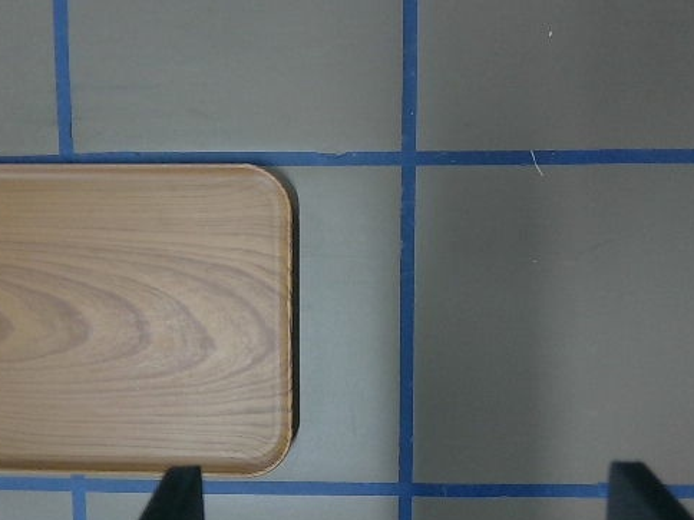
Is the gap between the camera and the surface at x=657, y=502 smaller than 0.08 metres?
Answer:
No.
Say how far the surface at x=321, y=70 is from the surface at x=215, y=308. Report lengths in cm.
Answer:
Close to 18.4 centimetres.
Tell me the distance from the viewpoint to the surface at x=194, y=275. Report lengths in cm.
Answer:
Roughly 47.4 centimetres from the viewpoint.
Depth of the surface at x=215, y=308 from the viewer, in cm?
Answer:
Approximately 47.6 centimetres.
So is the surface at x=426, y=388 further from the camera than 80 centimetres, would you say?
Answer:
No.
